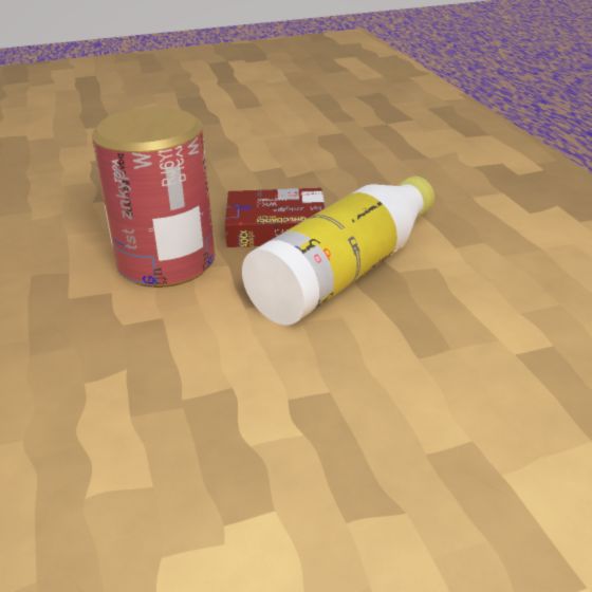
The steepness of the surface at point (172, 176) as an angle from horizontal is 90°.
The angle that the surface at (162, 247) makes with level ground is 90°.
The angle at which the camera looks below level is 34°.
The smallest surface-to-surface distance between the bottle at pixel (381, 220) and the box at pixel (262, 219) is 0.010 m.
